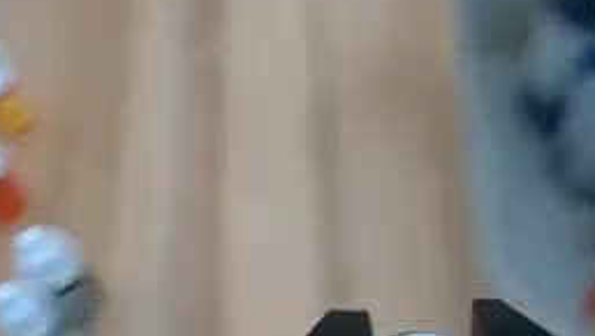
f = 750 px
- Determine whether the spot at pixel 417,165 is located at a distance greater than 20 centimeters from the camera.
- yes
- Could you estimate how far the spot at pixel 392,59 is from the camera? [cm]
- ~36.1 centimeters
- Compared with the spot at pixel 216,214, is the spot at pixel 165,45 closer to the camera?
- no
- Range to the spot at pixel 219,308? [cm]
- ~28.6 centimeters
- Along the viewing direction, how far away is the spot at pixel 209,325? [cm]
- ~28.2 centimeters
